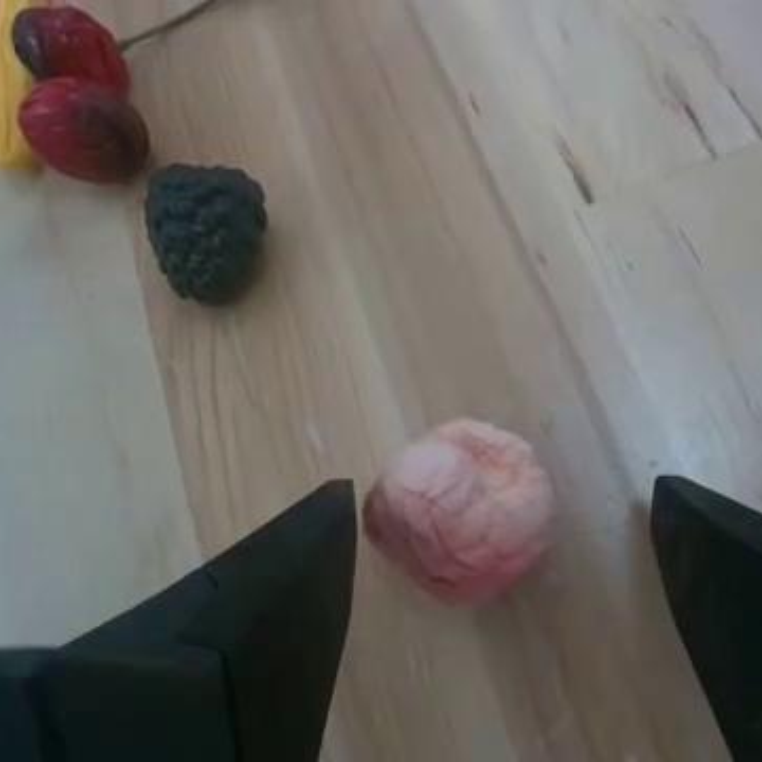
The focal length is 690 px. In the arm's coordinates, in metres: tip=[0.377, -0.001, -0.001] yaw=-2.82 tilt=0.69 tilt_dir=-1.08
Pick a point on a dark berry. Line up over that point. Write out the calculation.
Dark berry: at (204, 229)
Going straight down, the gripper lands at: (505, 502)
Error right in the image: about -0.055 m
Error up in the image: about 0.052 m
Image right, in the arm's axes = (cos(yaw), sin(yaw)) = (cos(-2.82), sin(-2.82)) = (-0.949, -0.316)
Image up, in the arm's axes = (-sin(yaw), cos(yaw)) = (0.316, -0.949)
Move = error right * image right + error up * image up = -0.055 * (-0.949, -0.316) + 0.052 * (0.316, -0.949) = (0.069, -0.032) m
New position = tip + move = (0.377, -0.001) + (0.069, -0.032) = (0.446, -0.033) m
Distance to move = sqrt(0.069^2 + (-0.032)^2) = 0.076 m
Lined up to begin with (within 0.02 m)? 0.076 >= 0.02, so no
